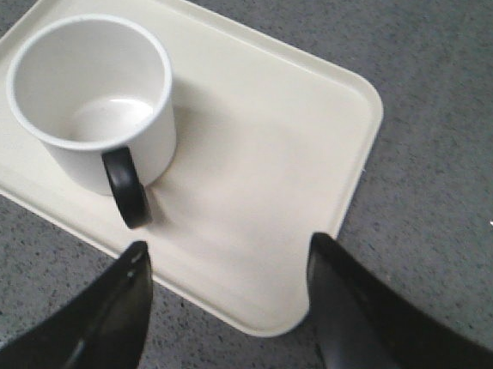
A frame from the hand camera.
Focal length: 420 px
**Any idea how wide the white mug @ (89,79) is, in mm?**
118 millimeters

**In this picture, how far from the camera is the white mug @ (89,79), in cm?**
30.9 centimeters

